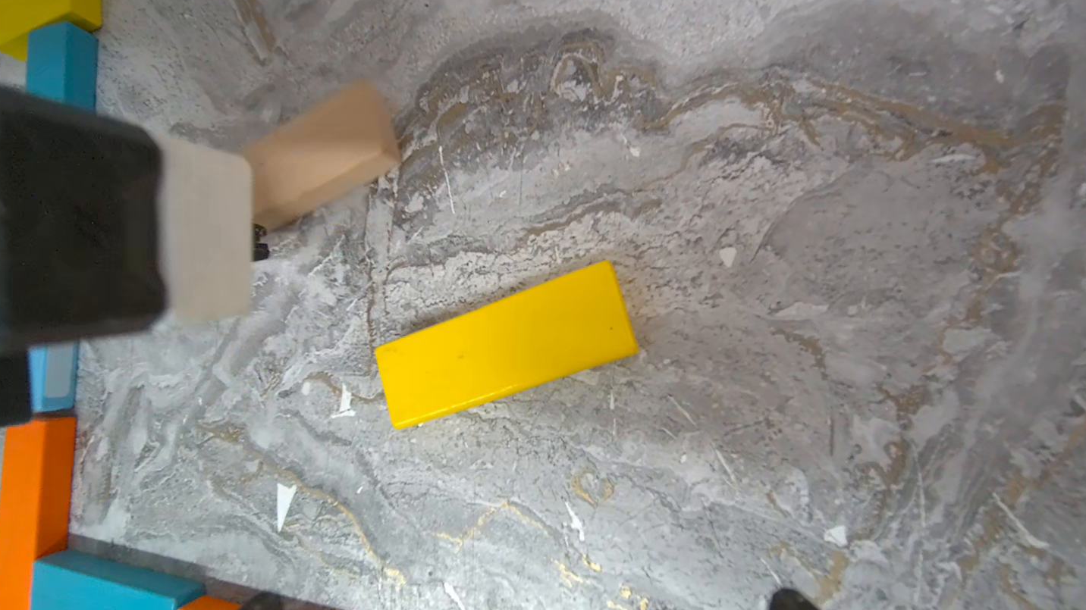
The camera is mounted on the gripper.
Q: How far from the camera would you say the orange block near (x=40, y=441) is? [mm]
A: Approx. 243 mm.
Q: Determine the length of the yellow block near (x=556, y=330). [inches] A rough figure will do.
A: Approx. 4 in.
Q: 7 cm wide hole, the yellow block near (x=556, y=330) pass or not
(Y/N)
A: Y.
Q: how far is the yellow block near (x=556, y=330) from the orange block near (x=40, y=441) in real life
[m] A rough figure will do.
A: Approx. 0.26 m.
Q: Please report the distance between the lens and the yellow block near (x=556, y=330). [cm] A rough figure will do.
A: Approx. 17 cm.
